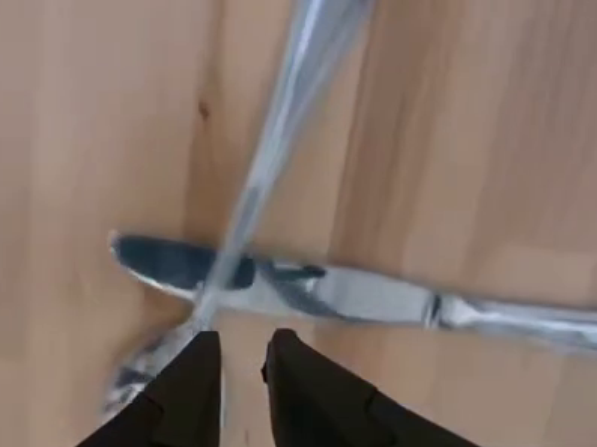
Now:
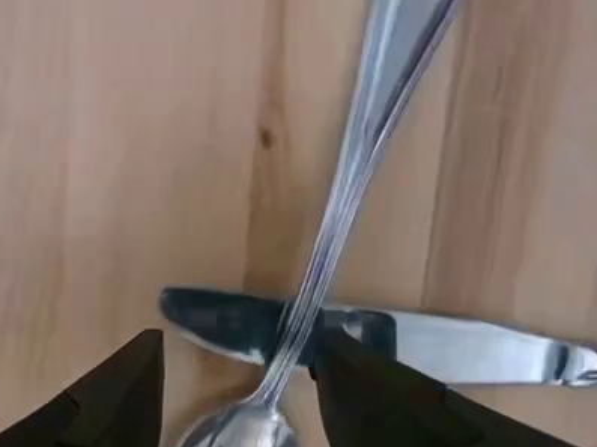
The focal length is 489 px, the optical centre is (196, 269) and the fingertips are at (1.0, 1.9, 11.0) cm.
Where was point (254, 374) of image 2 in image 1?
[186, 308]
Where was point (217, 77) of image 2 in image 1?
[165, 57]
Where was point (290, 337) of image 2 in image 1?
[219, 279]
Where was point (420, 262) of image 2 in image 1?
[329, 221]
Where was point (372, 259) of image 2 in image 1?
[289, 215]
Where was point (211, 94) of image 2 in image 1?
[156, 76]
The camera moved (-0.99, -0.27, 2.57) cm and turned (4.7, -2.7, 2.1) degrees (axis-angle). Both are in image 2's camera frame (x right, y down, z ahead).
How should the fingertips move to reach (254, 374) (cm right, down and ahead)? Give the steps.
Same point in image 1: (186, 308)
Lens distortion: small
Without the rotation = (186, 308) rotated by (-4.7, 2.7, -2.1) degrees = (211, 349)
Parallax in x = 211 - 254 = -43 px
Pixels from centre = 211 - 196 = 15 px
Depth = (focal length * move right - pixels from centre * move ahead) / parallax = (489 * (-0.99) - 15 * 2.57) / (-43) = (-484.11 - 38.55) / (-43) = -522.66 / (-43) = 12.2 cm
Right of the camera = (x - centre x) * depth / focal length = (254 - 196) * 12.2 / 489 = 1.4 cm
Down from the camera = (y - centre y) * depth / focal length = (374 - 269) * 12.2 / 489 = 2.6 cm
Offset = (right, down, depth) - fingertips = (1.4, 2.6, 12.2) - (1.0, 1.9, 11.0) = (0.4, 0.7, 1.2) cm
Is that point where the fingertips would close? maybe
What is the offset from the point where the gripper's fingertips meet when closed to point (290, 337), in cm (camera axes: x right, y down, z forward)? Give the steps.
Same point in image 1: (219, 279)
Lens distortion: small
Without the rotation = (219, 279) rotated by (-4.7, 2.7, -2.1) degrees = (243, 318)
Parallax in x = 243 - 290 = -47 px
Pixels from centre = 243 - 196 = 47 px
Depth = (focal length * move right - pixels from centre * move ahead) / parallax = (489 * (-0.99) - 47 * 2.57) / (-47) = (-484.11 - 120.79) / (-47) = -604.9 / (-47) = 12.9 cm
Right of the camera = (x - centre x) * depth / focal length = (290 - 196) * 12.9 / 489 = 2.5 cm
Down from the camera = (y - centre y) * depth / focal length = (337 - 269) * 12.9 / 489 = 1.8 cm
Offset = (right, down, depth) - fingertips = (2.5, 1.8, 12.9) - (1.0, 1.9, 11.0) = (1.5, -0.1, 1.9) cm
Is that point where the fingertips would close? no
